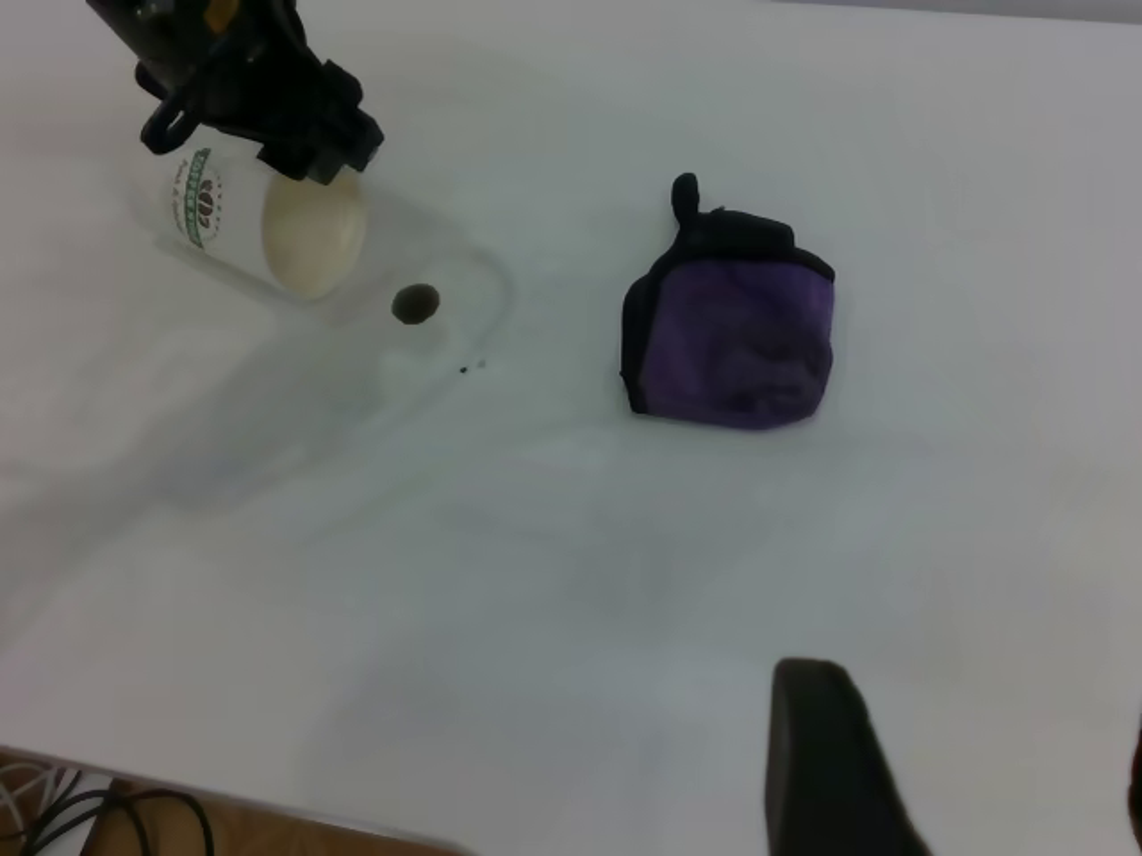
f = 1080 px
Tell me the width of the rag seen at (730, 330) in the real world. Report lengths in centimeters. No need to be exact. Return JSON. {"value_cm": 11}
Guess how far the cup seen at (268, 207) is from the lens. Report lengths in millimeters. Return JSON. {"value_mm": 599}
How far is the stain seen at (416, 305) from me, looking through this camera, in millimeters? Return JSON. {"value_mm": 632}
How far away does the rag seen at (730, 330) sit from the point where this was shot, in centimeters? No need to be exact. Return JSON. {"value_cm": 57}
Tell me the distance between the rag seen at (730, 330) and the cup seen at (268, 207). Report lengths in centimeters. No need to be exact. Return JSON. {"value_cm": 26}
